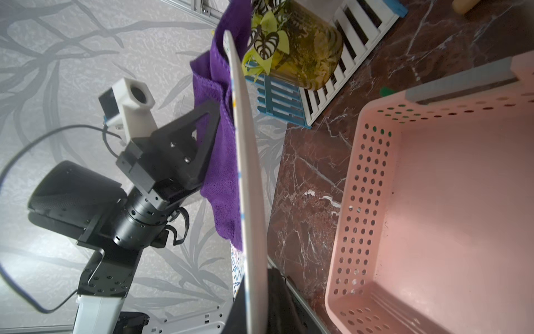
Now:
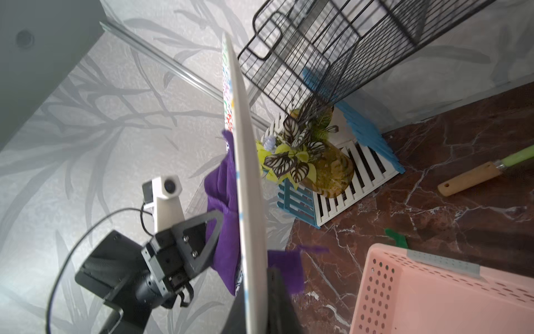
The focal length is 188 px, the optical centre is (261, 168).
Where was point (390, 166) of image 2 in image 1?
[387, 11]
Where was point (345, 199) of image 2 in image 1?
[334, 82]
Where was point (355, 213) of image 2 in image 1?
[347, 94]
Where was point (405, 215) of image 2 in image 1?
[406, 68]
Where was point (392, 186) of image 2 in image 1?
[390, 40]
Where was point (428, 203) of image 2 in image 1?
[436, 38]
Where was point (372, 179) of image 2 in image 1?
[365, 41]
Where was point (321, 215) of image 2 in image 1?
[311, 113]
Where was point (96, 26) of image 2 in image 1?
out of view
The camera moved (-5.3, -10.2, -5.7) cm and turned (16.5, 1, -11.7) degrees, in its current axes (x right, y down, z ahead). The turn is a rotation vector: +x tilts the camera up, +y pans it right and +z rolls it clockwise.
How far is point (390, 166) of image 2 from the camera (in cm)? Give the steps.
Match in image 1: (387, 11)
Lens distortion: small, but non-square pixels can throw off triangulation
Depth by eye ~ 45.8 cm
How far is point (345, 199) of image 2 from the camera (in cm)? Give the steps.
Match in image 1: (334, 82)
Lens distortion: small, but non-square pixels can throw off triangulation
Depth by eye ~ 55.2 cm
